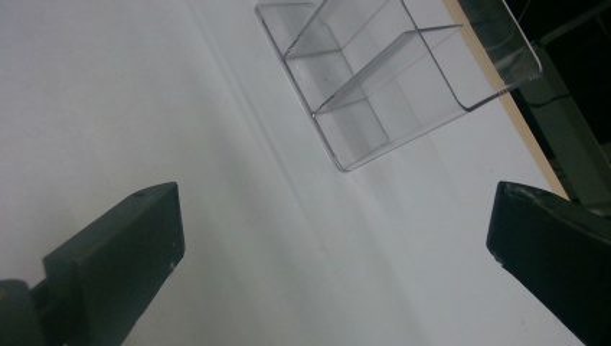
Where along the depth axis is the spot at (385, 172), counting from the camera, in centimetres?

Close to 21.8 cm.

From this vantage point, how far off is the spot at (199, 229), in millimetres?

Somewhere near 144 mm.

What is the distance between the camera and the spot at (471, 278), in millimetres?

Close to 229 mm.

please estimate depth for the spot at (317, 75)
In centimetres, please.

It's roughly 21.5 cm from the lens.

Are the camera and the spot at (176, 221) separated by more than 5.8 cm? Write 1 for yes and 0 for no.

1

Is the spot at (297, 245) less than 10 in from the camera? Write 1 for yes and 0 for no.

1

